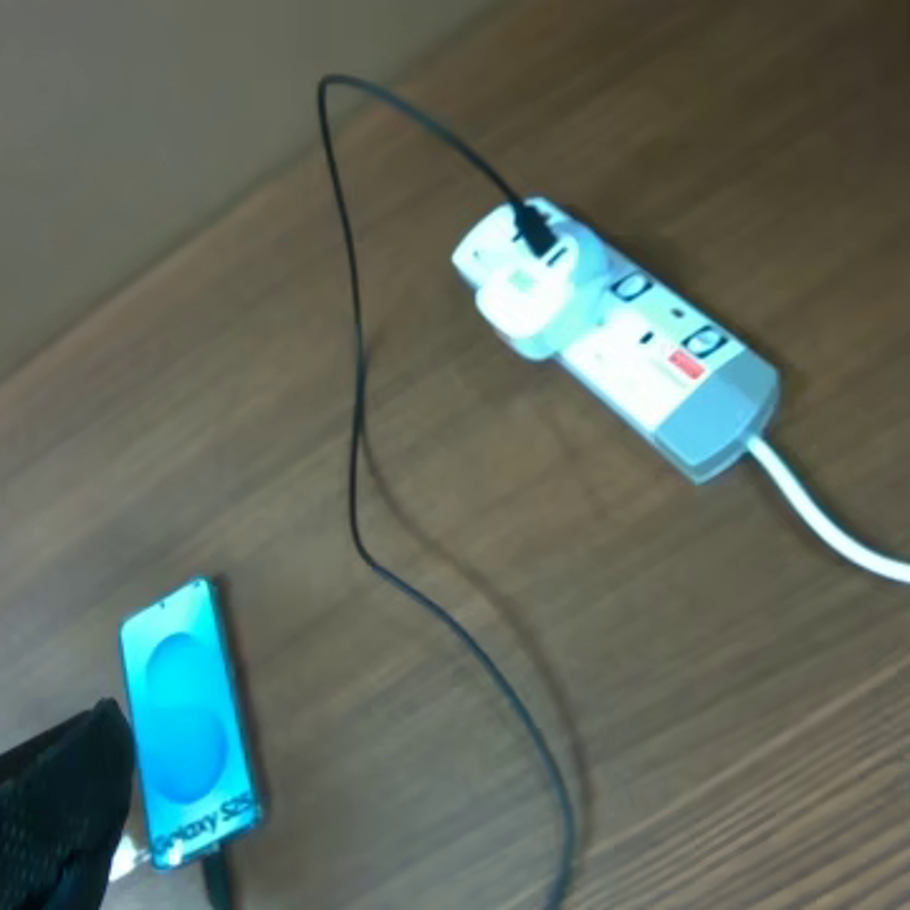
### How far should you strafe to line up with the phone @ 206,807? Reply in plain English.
I need to move sideways to line up with the phone @ 206,807, and the move is 17 cm left.

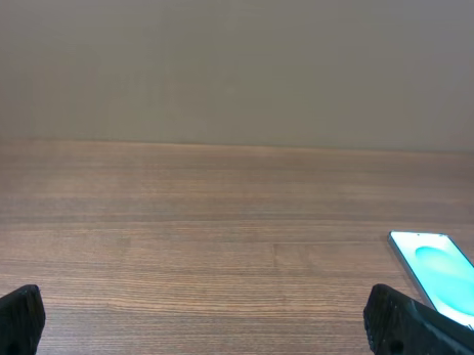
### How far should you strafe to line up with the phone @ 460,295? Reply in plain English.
I need to move sideways to line up with the phone @ 460,295, and the move is 24 cm right.

